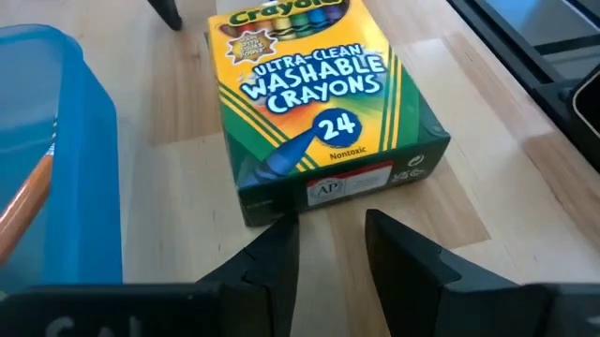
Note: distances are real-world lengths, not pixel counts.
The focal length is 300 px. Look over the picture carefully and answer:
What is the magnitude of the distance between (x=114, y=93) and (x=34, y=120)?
0.122 feet

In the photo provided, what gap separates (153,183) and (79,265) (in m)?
0.05

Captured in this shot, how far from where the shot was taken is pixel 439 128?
10.0 cm

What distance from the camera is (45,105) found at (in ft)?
0.46

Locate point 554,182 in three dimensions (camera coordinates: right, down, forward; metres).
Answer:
(0.099, 0.004, 0.118)

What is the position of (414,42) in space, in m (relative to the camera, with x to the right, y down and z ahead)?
(0.061, -0.070, 0.165)

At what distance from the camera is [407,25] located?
17.2 cm

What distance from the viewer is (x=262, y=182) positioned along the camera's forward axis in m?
0.09

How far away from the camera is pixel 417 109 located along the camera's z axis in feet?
0.34

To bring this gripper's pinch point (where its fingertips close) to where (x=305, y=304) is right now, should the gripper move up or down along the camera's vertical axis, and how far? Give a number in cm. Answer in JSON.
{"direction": "down", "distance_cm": 2.5}

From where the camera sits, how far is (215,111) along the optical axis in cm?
14.7

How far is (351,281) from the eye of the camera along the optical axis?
0.10 metres

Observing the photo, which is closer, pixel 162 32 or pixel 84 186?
pixel 84 186

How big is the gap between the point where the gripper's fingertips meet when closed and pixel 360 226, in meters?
0.01

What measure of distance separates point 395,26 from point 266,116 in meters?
0.12

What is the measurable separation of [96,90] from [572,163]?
0.20 metres

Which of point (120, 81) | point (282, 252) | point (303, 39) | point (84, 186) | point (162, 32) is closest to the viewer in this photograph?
point (282, 252)

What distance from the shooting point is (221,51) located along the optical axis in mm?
117

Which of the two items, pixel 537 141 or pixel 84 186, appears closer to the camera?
pixel 84 186

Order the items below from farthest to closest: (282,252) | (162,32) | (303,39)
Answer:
(162,32) → (303,39) → (282,252)

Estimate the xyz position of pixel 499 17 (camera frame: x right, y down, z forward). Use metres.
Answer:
(0.111, -0.087, 0.170)

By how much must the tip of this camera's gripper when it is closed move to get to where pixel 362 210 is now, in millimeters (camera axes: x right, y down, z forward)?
(13, -4, 7)

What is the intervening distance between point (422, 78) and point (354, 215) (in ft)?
0.27

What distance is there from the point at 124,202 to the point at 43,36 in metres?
0.07

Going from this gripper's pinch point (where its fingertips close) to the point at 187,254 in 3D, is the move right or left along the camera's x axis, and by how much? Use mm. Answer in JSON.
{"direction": "left", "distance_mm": 52}

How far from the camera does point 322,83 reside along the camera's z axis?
10.7 cm

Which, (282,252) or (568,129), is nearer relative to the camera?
(282,252)
